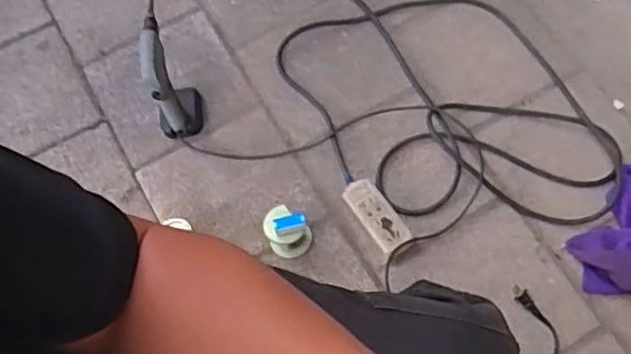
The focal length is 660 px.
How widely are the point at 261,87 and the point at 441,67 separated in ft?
1.046

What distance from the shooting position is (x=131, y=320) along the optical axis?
341 millimetres

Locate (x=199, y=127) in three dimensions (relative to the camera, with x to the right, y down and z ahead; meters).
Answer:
(-0.195, -0.083, 1.148)

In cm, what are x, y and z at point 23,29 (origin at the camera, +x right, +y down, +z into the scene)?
(-53.3, -26.9, 128.8)

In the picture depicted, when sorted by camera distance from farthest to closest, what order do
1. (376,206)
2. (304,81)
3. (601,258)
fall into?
(304,81) → (376,206) → (601,258)

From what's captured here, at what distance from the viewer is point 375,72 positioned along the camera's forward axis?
45.10 inches

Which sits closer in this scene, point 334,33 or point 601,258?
point 601,258

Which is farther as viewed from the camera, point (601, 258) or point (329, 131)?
point (329, 131)

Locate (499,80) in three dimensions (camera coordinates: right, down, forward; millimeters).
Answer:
(319, -167, 1130)

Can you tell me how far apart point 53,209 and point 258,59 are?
90.2 centimetres

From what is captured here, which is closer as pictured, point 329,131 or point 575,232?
point 575,232

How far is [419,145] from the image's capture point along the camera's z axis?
42.97 inches

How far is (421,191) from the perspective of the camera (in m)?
1.069

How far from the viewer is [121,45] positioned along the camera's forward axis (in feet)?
4.080

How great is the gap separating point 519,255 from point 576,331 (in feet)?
0.456

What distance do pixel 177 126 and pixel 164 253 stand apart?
80.2 cm

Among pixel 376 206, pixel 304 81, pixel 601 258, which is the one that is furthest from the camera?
pixel 304 81

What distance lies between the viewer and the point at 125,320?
34.1 cm

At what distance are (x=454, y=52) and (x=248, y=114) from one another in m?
0.379

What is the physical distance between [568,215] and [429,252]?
0.225m

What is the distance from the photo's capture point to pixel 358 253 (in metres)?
1.010

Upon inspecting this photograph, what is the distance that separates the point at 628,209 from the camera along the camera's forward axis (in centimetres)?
96.1

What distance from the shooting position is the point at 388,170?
1096 mm
